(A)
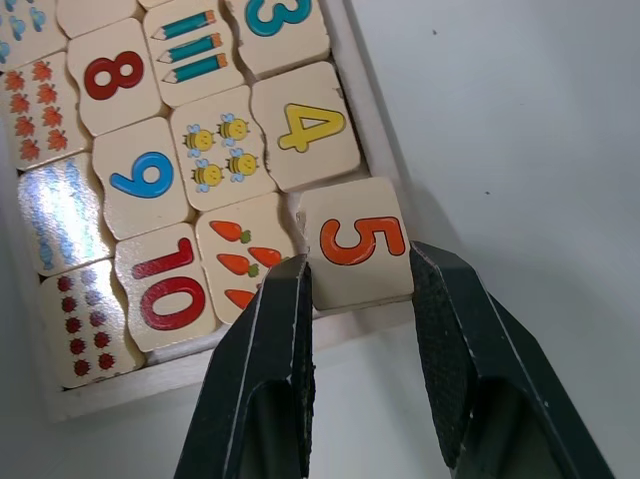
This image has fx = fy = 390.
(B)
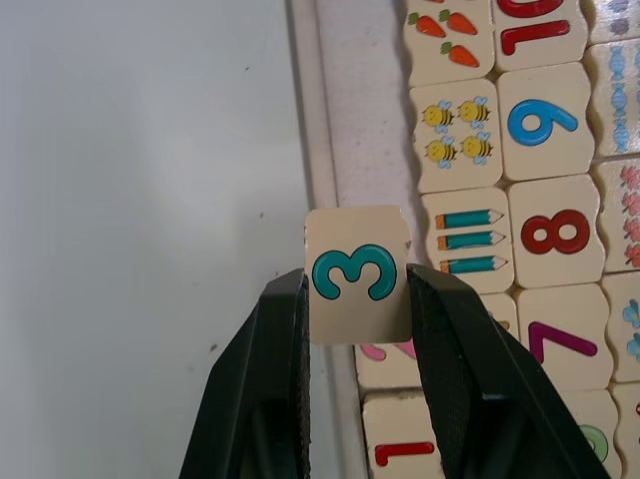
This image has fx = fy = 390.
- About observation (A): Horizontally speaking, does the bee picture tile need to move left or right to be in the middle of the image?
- Right.
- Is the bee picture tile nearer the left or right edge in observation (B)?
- Right.
